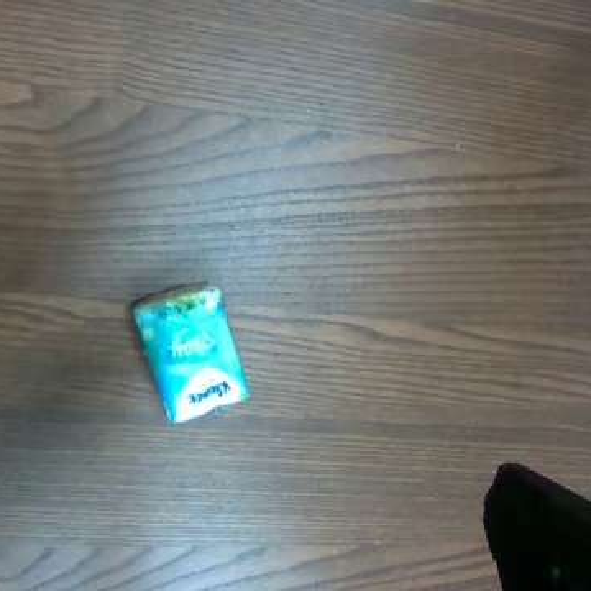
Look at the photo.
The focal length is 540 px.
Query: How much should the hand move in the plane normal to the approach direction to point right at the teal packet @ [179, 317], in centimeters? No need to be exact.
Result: 3cm left, 7cm down
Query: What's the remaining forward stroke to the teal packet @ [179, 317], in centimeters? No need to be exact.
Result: 20cm
